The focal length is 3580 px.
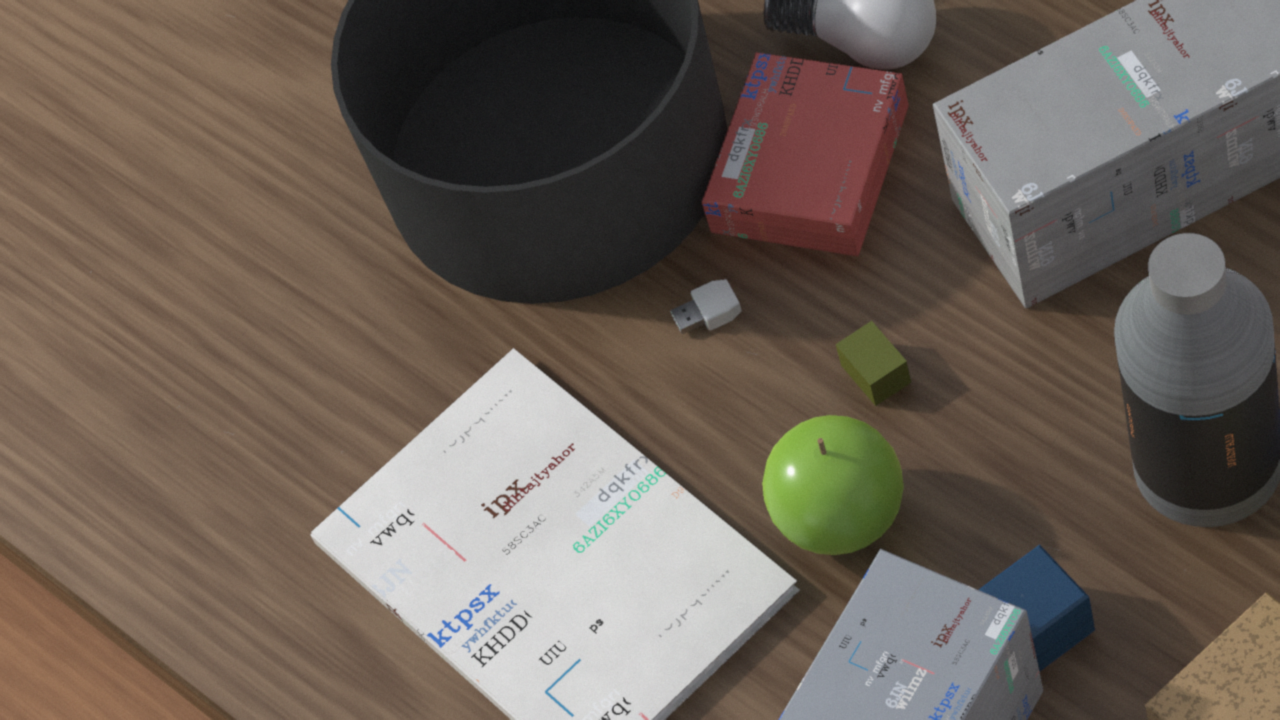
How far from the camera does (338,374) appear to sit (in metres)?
1.652

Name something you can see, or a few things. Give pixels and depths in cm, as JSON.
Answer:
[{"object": "cube", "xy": [1045, 603], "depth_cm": 148.4}, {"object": "box", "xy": [806, 154], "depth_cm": 163.5}]

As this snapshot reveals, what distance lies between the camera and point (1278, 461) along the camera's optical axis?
1.518 m

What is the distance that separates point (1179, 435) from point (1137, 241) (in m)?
0.158

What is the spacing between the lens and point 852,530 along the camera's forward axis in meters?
1.517

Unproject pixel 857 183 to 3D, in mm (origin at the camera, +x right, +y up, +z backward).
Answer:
(99, 80, -1622)

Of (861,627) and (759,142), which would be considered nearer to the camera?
(861,627)

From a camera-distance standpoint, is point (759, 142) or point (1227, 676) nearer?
point (1227, 676)

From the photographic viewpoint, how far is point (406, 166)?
170.4 cm

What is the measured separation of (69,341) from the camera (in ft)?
5.549

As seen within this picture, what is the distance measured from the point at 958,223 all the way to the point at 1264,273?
14.1 centimetres

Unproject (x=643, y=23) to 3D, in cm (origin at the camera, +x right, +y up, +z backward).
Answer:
(0.2, 16.1, -171.6)

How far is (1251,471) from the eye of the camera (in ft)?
4.910

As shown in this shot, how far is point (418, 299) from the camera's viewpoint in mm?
1666

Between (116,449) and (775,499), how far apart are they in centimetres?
32.7

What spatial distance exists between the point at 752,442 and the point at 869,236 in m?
0.118

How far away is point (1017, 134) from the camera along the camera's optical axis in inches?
61.34

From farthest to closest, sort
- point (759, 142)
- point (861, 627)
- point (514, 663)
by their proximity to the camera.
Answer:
1. point (759, 142)
2. point (514, 663)
3. point (861, 627)
